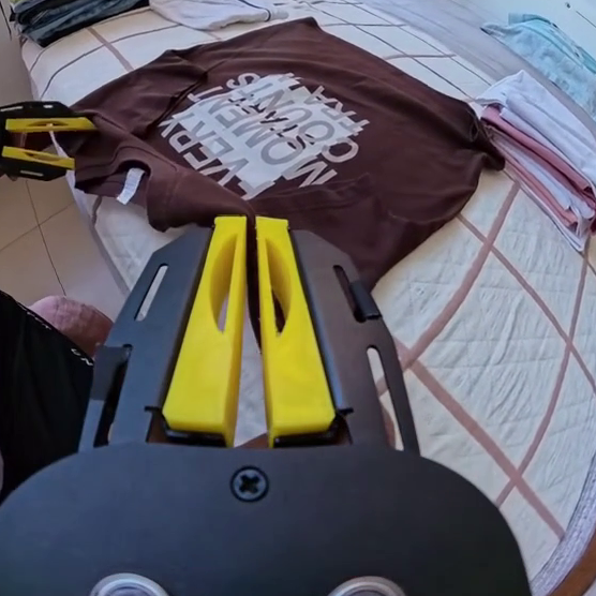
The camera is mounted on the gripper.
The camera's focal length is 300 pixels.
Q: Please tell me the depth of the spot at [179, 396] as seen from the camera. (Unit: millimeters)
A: 64
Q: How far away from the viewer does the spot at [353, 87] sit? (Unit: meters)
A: 0.407
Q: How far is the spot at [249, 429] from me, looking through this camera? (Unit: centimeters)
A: 25.8
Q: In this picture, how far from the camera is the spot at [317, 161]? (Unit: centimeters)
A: 33.3
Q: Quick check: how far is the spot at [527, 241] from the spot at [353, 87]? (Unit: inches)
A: 14.3
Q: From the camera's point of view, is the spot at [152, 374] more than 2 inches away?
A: yes
